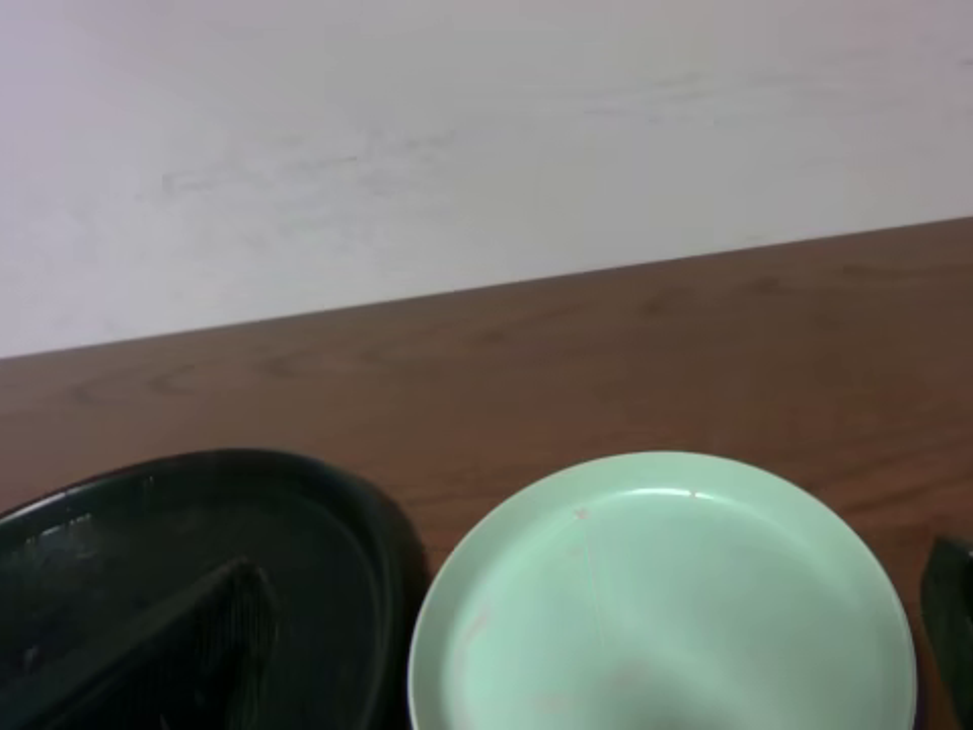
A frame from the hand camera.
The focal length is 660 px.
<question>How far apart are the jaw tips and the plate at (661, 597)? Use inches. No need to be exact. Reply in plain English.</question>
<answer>The plate at (661, 597) sits 8 inches from the gripper's fingertips.</answer>
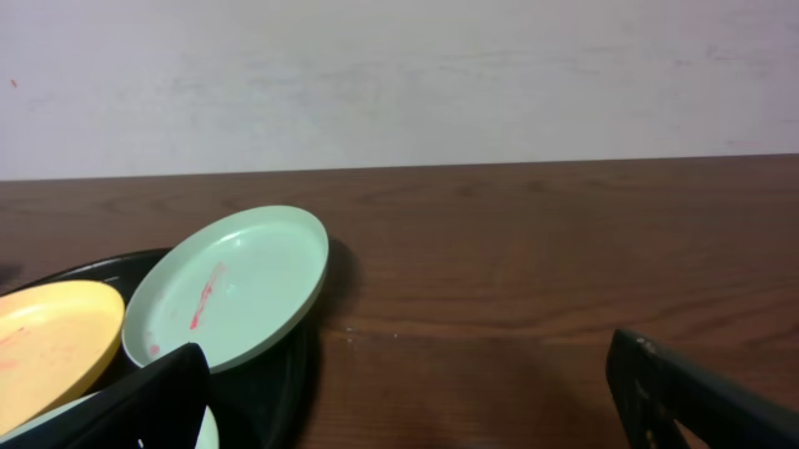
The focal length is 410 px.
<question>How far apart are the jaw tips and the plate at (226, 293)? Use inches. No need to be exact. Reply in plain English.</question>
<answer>The plate at (226, 293) sits 12 inches from the gripper's fingertips.</answer>
